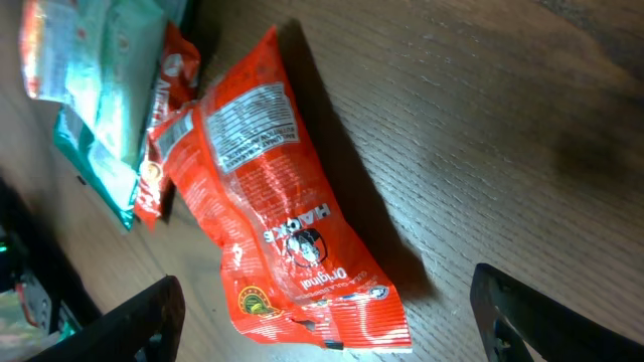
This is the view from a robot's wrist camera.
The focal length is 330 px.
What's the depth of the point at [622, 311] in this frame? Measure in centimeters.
11.8 centimeters
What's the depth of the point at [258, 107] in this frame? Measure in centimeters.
15.5 centimeters
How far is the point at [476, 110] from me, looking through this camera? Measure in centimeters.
13.2 centimeters
